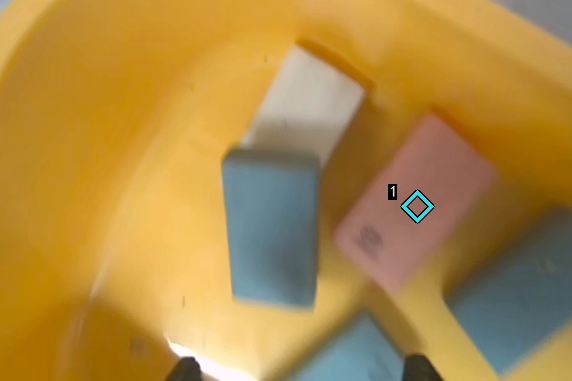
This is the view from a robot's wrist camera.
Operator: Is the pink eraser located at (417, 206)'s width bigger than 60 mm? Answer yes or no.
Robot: no
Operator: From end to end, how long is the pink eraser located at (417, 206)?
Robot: 44 mm
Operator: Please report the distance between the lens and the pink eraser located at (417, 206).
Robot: 118 mm
